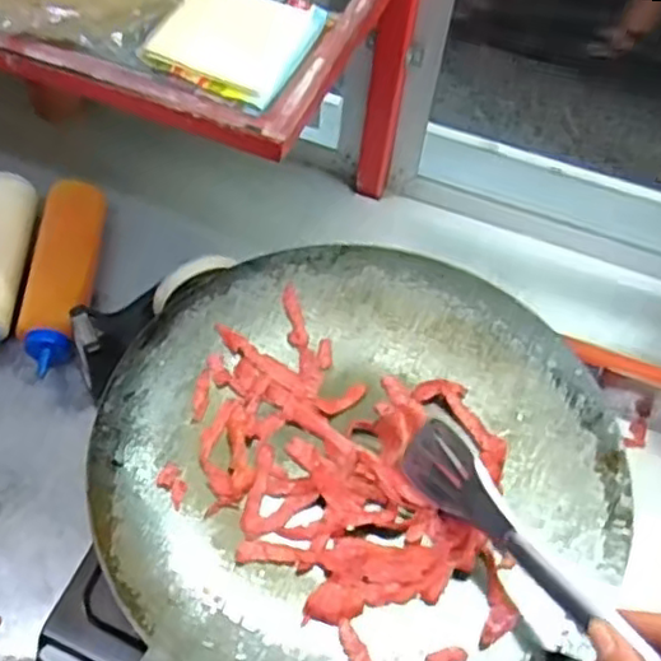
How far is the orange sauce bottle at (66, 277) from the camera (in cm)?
73.5
